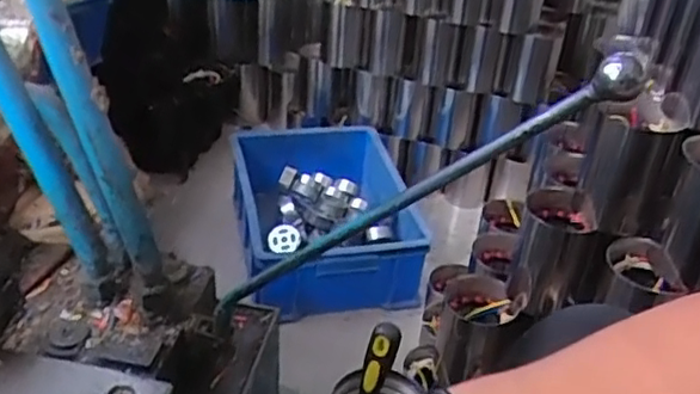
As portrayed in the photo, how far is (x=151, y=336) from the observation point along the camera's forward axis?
0.667 metres

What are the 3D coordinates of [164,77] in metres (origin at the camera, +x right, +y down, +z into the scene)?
(-0.399, -0.258, 1.549)

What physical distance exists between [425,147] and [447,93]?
0.424ft

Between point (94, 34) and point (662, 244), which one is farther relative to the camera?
point (94, 34)

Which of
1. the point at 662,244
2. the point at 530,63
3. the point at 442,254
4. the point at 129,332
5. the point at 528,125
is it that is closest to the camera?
the point at 528,125

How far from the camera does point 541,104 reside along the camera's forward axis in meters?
1.440

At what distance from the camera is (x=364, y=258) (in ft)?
3.803

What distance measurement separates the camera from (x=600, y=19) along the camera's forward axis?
149.5 cm

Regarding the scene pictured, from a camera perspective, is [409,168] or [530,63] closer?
[530,63]

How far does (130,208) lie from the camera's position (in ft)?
2.020

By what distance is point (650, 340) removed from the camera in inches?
15.69

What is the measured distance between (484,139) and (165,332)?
3.256ft

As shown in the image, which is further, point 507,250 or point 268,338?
point 507,250

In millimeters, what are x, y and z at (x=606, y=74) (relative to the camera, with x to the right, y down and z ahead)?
(154, -74, 433)

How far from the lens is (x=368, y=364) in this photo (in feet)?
2.493

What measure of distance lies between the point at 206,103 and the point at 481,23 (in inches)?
26.41

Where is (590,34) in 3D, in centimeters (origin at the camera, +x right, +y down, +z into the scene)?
(49.6, -33.6, 148.7)

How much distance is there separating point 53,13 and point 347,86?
1.062 metres

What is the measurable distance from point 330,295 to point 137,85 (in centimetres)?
62.6

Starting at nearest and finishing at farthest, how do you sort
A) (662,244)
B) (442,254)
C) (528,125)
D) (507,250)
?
(528,125) → (662,244) → (507,250) → (442,254)

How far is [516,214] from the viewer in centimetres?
107.3

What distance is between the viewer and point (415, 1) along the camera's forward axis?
148.0cm

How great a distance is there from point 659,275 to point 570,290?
0.428 ft
